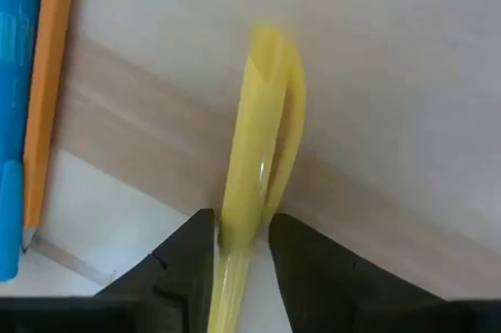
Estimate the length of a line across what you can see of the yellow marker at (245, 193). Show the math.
Physical span ≈ 1.6 cm
Edges: (225, 190), (279, 199)
Span in the image = √((279 − 225)² + (199 − 190)²) = 55 px
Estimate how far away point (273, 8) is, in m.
0.088
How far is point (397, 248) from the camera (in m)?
0.102
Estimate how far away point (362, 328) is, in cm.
5.7
